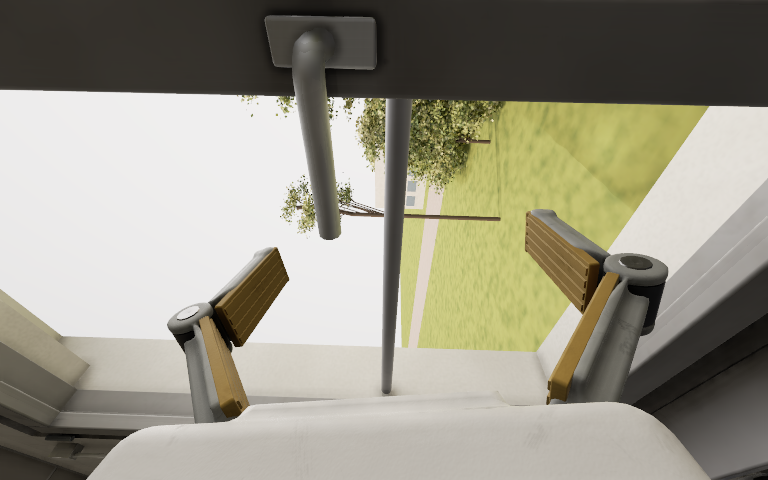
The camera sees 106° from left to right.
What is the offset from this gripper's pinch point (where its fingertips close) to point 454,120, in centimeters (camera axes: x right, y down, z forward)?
(270.5, -460.4, 1092.3)

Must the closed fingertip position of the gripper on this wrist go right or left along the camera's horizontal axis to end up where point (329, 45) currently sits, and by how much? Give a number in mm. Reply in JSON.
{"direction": "left", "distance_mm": 40}

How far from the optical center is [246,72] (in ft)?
0.671

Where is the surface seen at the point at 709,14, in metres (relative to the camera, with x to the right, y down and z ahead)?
(0.199, -0.138, 0.177)

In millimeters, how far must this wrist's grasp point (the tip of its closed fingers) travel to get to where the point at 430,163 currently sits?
13226

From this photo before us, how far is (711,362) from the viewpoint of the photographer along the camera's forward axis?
46.6cm

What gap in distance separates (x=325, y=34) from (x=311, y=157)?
7.1cm

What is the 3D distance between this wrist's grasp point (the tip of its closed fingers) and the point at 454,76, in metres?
0.130

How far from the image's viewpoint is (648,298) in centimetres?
9.4

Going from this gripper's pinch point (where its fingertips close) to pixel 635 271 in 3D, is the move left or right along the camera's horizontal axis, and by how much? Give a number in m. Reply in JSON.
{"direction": "right", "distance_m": 0.075}

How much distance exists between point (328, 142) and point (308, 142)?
12mm

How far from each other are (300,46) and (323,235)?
120 mm

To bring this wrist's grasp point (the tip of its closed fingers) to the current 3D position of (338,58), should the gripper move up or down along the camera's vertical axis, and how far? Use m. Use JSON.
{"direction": "up", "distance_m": 0.124}

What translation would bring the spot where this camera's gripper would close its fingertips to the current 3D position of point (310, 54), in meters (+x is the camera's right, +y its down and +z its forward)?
(-0.046, -0.100, -0.023)

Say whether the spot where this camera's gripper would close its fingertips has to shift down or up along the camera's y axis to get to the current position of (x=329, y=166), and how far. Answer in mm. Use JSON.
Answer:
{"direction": "up", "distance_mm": 52}

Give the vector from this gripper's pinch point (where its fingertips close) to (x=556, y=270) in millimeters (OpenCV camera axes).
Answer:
(70, 9, -43)

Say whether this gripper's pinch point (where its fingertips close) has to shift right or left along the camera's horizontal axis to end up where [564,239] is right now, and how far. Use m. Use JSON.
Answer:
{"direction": "right", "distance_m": 0.069}

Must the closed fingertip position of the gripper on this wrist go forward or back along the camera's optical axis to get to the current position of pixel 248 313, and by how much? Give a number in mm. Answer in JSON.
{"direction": "back", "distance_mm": 31}

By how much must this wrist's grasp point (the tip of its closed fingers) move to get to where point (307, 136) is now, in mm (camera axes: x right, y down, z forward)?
(-53, -66, -1)

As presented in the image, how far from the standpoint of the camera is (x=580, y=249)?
0.114 m
